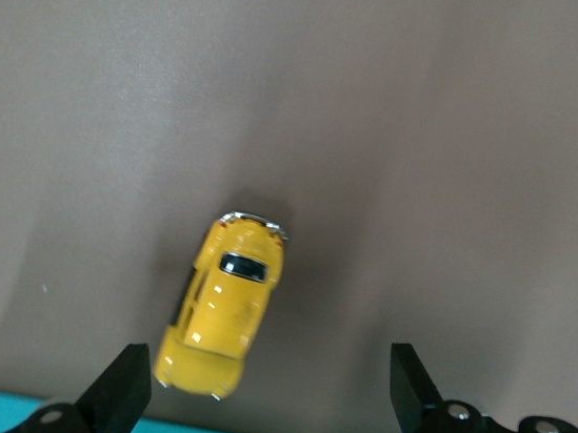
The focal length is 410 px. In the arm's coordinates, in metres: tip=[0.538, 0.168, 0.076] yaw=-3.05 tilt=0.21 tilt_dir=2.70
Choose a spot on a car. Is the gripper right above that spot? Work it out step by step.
Car: at (220, 309)
Spot straight below the gripper: (259, 295)
Error right in the picture ~ -0.021 m
Error up in the picture ~ -0.005 m
Picture right, in the arm's axes = (cos(yaw), sin(yaw)) = (cos(-3.05), sin(-3.05)) = (-0.996, -0.091)
Picture up, in the arm's axes = (-sin(yaw), cos(yaw)) = (0.091, -0.996)
Move = error right * picture right + error up * picture up = -0.021 * (-0.996, -0.091) + (-0.005) * (0.091, -0.996) = (0.020, 0.007) m
New position = tip + move = (0.538, 0.168) + (0.020, 0.007) = (0.558, 0.175) m
Length of the move = sqrt(0.020**2 + 0.007**2) = 0.021 m
Lined up (within 0.02 m)? 0.021 >= 0.02, so no
